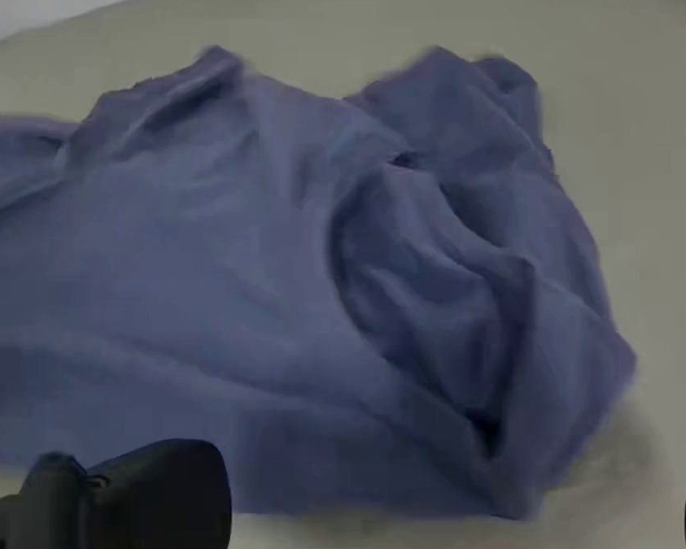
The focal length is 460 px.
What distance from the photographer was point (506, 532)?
152 mm

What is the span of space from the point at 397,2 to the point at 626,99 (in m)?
0.323

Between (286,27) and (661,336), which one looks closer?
(661,336)

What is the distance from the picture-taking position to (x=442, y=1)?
501mm

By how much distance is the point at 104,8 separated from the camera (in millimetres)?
701

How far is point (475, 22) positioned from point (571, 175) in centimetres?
28.0

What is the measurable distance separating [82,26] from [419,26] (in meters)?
0.576

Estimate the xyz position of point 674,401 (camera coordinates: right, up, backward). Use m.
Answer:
(0.144, -0.062, -0.166)

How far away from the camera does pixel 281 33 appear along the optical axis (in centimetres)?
46.3

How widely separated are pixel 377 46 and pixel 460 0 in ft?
0.629

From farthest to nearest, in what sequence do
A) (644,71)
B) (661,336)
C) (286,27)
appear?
(286,27) → (644,71) → (661,336)

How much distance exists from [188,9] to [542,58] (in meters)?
0.506

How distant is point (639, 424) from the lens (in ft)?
0.538

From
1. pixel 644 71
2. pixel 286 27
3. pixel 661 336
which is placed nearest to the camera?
pixel 661 336

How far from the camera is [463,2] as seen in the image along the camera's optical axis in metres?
0.498

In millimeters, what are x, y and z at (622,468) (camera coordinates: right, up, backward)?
(108, -84, -155)

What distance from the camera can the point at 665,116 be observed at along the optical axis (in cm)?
29.5

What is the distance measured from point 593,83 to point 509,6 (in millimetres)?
219

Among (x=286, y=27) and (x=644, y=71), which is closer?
(x=644, y=71)

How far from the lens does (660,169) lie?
257 millimetres

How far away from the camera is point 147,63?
45.6 cm

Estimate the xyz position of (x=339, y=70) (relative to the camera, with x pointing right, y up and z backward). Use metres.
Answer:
(-0.009, 0.179, -0.386)
